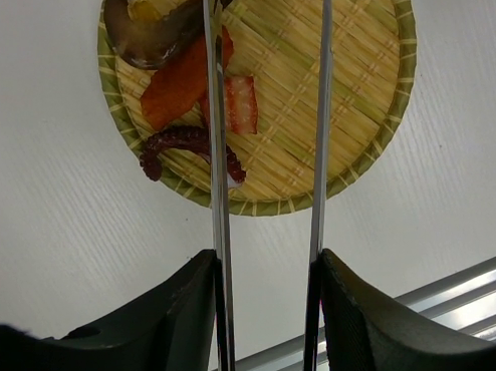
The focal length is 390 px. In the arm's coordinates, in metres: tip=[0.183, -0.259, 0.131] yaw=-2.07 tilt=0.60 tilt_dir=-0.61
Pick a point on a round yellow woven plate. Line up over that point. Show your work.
Round yellow woven plate: at (272, 19)
Spot straight below the gripper: (255, 195)
Offset right in the image ≈ 0.011 m
Offset up in the image ≈ 0.103 m
Image right, in the arm's axes = (cos(yaw), sin(yaw)) = (cos(-2.07), sin(-2.07)) = (-0.479, -0.878)
Image up, in the arm's axes = (-sin(yaw), cos(yaw)) = (0.878, -0.479)
Move = offset right * image right + offset up * image up = 0.011 * (-0.479, -0.878) + 0.103 * (0.878, -0.479) = (0.085, -0.059) m
Goal = tip + move = (0.183, -0.259) + (0.085, -0.059) = (0.268, -0.318) m
Length of the move = sqrt(0.085^2 + (-0.059)^2) = 0.103 m
Lined up already (within 0.02 m)? 0.103 >= 0.02, so no
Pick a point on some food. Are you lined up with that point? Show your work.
Food: at (241, 107)
Spot straight below the gripper: (255, 195)
Offset right in the image ≈ -0.008 m
Offset up in the image ≈ 0.054 m
Image right, in the arm's axes = (cos(yaw), sin(yaw)) = (cos(-2.07), sin(-2.07)) = (-0.479, -0.878)
Image up, in the arm's axes = (-sin(yaw), cos(yaw)) = (0.878, -0.479)
Move = offset right * image right + offset up * image up = -0.008 * (-0.479, -0.878) + 0.054 * (0.878, -0.479) = (0.051, -0.019) m
Goal = tip + move = (0.183, -0.259) + (0.051, -0.019) = (0.234, -0.278) m
Length of the move = sqrt(0.051^2 + (-0.019)^2) = 0.054 m
Lined up (within 0.02 m)? 0.054 >= 0.02, so no
